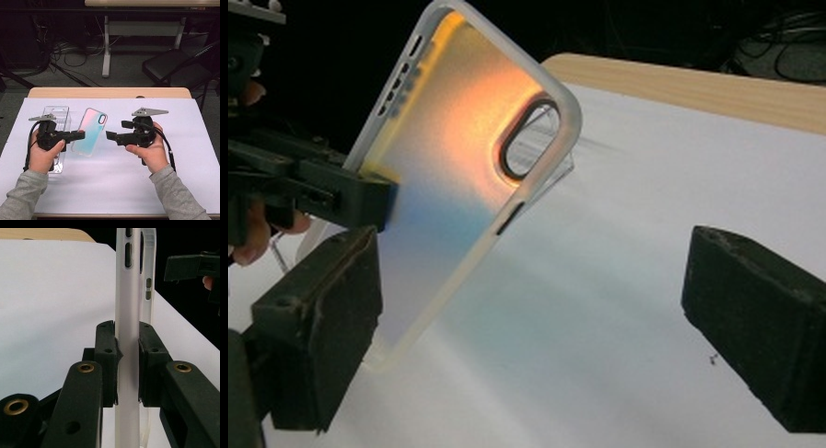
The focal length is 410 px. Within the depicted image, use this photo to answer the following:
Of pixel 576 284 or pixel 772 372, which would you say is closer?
pixel 772 372

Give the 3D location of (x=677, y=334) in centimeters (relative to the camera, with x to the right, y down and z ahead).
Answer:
(9.0, 6.7, 25.3)

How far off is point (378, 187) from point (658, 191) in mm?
245

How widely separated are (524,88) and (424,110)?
0.04m

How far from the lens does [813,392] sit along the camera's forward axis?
0.227 ft

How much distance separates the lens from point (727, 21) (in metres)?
1.57

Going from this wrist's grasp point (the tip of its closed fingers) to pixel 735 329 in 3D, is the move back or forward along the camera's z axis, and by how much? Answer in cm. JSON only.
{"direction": "back", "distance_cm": 2.9}

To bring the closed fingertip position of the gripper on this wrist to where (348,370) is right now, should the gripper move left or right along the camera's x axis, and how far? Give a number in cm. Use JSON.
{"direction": "left", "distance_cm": 3.3}

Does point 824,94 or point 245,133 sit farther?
point 824,94

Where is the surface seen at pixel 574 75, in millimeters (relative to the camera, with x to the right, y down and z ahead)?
(64, -203, 559)

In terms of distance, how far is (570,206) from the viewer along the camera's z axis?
0.36 metres

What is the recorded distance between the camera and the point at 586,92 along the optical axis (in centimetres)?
48.5

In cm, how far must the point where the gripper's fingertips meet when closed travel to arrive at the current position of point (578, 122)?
4.2

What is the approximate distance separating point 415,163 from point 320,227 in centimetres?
6.6

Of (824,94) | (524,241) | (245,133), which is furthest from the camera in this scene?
(824,94)

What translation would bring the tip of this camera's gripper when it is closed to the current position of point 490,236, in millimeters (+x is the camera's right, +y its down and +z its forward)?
(-13, -2, 32)

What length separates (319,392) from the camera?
0.06 m

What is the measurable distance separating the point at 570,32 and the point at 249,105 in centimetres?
143.2

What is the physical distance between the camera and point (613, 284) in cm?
29.0

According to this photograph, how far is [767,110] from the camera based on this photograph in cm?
40.2

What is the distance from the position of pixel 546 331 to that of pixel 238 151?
0.20m

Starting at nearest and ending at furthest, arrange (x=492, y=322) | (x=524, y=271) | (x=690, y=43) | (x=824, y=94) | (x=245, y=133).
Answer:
(x=245, y=133)
(x=492, y=322)
(x=524, y=271)
(x=824, y=94)
(x=690, y=43)

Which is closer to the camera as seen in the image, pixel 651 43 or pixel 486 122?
pixel 486 122

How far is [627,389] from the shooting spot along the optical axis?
9.37 inches

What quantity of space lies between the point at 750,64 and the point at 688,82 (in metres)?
1.30

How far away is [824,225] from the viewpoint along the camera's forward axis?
279 millimetres

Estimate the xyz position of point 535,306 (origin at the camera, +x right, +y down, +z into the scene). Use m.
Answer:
(0.005, 0.060, 0.294)
